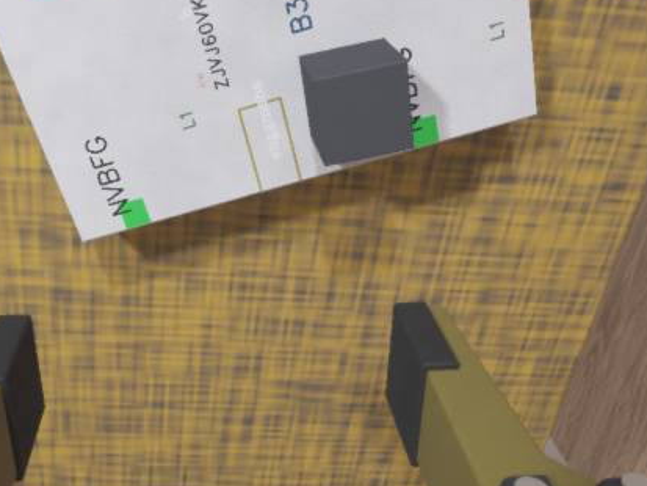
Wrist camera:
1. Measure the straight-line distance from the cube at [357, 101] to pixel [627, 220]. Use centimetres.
16.8
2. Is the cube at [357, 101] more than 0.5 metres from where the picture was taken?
nope
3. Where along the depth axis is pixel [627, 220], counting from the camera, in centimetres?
34.3
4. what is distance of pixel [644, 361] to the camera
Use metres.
0.867
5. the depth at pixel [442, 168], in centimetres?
31.4
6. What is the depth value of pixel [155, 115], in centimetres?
24.9
